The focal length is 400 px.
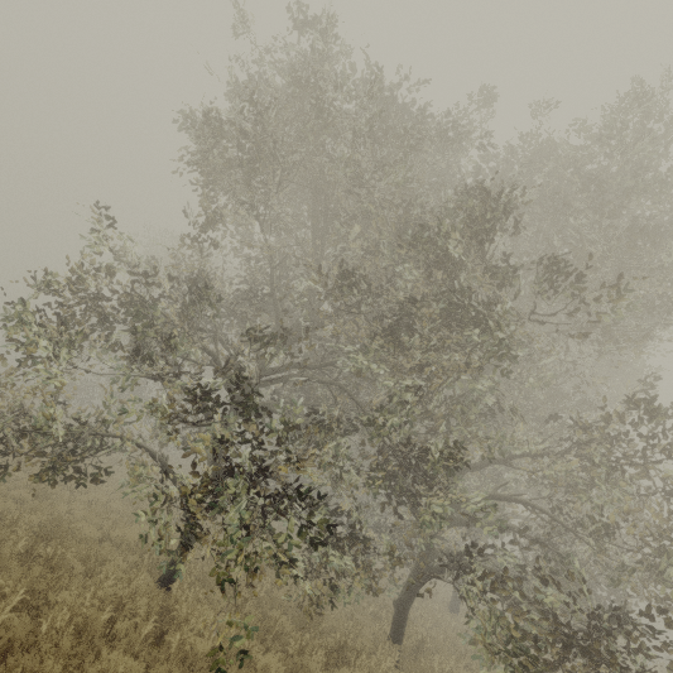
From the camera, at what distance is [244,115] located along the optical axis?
8308mm

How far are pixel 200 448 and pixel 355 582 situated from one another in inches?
206

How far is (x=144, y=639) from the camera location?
7.17 m

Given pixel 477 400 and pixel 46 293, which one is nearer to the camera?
pixel 46 293

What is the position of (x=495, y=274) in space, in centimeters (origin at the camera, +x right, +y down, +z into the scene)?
(306, -122, 771)

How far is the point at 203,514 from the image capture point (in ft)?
21.0

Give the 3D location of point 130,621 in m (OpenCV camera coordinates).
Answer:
(-3.44, 4.74, 6.95)

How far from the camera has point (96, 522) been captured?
11266 millimetres

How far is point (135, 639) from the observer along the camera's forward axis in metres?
6.85

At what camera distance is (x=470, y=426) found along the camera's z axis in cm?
888

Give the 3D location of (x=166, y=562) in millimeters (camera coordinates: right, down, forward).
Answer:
(-2815, 3713, 6841)

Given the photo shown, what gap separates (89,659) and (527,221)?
46.8ft

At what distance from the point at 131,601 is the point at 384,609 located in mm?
9024

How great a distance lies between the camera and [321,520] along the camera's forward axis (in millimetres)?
5870

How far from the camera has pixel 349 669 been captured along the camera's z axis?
8.84 m

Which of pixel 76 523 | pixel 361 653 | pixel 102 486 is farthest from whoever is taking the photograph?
pixel 102 486

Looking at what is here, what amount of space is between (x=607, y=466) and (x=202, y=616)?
30.0 feet

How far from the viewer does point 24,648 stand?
5828mm

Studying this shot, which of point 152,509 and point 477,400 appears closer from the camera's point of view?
point 152,509

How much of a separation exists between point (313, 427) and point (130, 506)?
1123cm

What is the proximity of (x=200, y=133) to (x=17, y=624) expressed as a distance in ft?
33.7

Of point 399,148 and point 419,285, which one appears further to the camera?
point 399,148

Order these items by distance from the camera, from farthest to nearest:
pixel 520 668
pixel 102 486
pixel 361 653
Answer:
pixel 102 486
pixel 361 653
pixel 520 668
